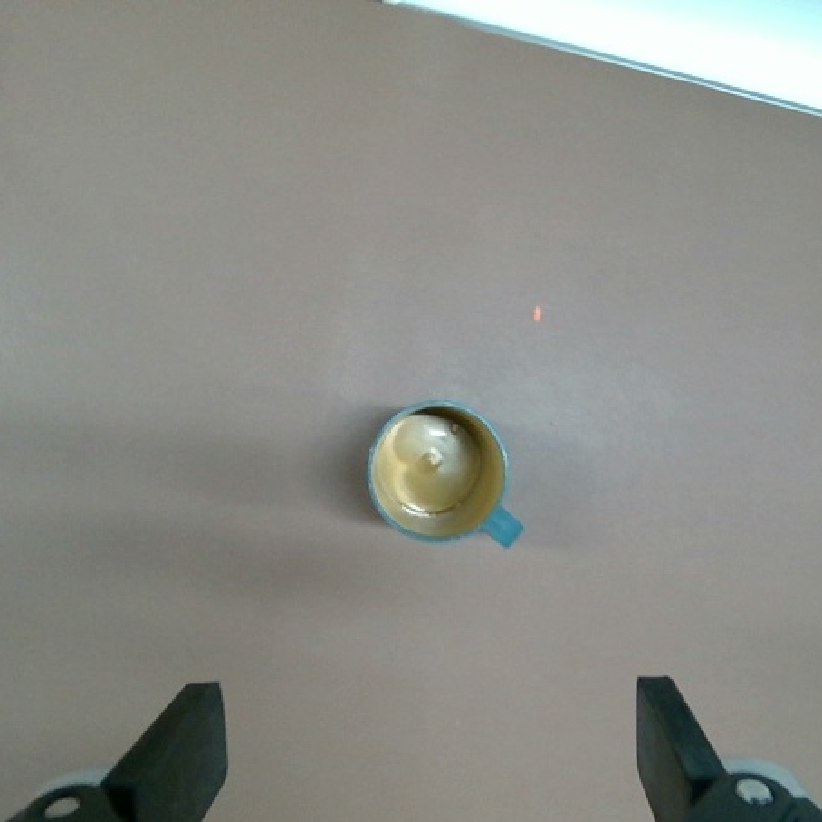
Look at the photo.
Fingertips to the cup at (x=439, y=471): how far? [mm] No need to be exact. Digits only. 333
